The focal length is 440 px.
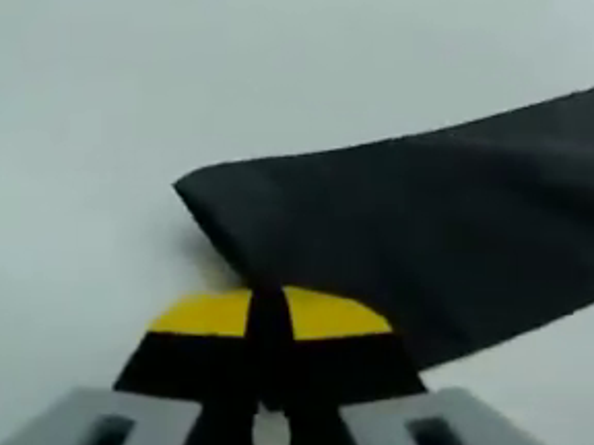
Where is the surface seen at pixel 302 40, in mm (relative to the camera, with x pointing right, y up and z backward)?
(4, 104, -234)

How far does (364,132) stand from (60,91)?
6.09 inches

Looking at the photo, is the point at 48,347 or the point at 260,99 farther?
the point at 260,99

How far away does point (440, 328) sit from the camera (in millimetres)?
147

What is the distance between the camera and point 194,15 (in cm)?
23.9

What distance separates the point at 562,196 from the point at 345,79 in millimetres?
126

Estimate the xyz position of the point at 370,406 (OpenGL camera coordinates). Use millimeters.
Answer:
(14, -36, -76)

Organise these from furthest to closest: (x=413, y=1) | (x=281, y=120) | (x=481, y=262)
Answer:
1. (x=413, y=1)
2. (x=281, y=120)
3. (x=481, y=262)

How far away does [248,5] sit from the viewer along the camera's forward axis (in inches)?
9.83

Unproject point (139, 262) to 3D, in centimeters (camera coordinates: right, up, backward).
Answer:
(-5.6, -1.7, -15.2)

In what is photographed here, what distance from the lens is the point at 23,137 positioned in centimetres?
17.4

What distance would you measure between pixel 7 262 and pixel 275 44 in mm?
179

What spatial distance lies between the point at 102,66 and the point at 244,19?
3.62 inches

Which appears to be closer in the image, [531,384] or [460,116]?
[531,384]

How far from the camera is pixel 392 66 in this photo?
0.747ft

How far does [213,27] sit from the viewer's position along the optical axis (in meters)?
0.233

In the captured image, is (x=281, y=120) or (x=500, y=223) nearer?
(x=500, y=223)

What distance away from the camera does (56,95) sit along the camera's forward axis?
0.191 m

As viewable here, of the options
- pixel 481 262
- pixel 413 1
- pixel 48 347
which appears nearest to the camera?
pixel 48 347

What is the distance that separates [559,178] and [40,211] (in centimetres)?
22.2

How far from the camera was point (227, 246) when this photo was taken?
0.142 metres

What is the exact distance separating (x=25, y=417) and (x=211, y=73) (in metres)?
0.182

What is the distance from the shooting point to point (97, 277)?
146 mm
